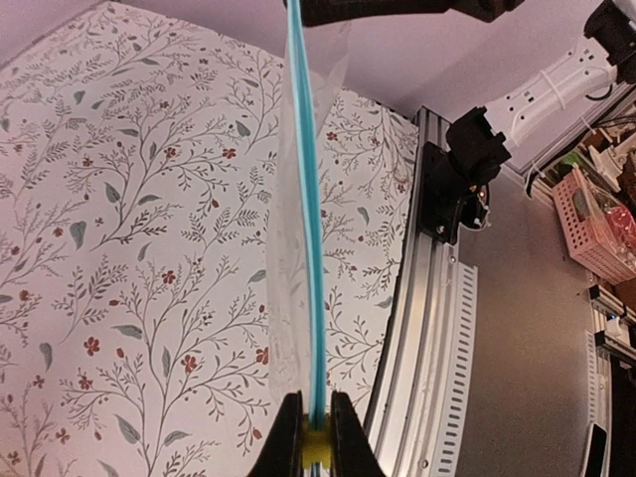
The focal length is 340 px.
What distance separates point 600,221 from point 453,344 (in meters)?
0.457

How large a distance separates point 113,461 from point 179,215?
0.858 ft

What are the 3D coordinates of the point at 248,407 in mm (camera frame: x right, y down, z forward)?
(-61, 162, 284)

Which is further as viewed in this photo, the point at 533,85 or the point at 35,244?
the point at 533,85

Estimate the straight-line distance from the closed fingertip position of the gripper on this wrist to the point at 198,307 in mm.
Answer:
249

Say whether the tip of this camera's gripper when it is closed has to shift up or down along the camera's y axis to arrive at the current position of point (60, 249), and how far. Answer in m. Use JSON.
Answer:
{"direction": "up", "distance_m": 0.035}

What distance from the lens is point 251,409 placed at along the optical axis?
284 mm

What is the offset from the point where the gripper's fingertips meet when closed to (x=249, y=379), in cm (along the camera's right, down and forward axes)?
(-6.2, 8.6, 20.4)

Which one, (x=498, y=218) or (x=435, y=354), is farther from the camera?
(x=498, y=218)

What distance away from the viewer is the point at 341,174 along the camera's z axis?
462 mm

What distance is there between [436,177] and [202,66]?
410mm

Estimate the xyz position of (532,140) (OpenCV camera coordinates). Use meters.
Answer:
(0.463, -0.199, 0.603)

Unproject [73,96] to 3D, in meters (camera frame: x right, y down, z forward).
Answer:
(-0.346, -0.196, 0.372)

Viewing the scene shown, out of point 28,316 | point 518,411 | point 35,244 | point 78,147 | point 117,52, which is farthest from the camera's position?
point 117,52

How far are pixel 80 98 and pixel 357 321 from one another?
0.476 metres

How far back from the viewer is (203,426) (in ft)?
0.857

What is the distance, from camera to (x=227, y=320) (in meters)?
0.318

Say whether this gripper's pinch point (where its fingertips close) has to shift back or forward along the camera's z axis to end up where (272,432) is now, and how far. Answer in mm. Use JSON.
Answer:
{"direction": "back", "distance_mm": 23}

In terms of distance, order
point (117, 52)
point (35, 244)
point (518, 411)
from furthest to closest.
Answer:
1. point (117, 52)
2. point (518, 411)
3. point (35, 244)

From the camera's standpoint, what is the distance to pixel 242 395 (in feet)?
0.946

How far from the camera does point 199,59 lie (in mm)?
488

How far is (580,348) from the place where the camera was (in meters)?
0.482

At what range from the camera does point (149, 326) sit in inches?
11.32

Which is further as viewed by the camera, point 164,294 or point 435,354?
point 435,354

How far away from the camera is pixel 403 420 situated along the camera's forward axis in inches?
12.70

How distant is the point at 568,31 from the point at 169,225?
709 mm

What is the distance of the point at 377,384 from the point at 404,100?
0.543 meters
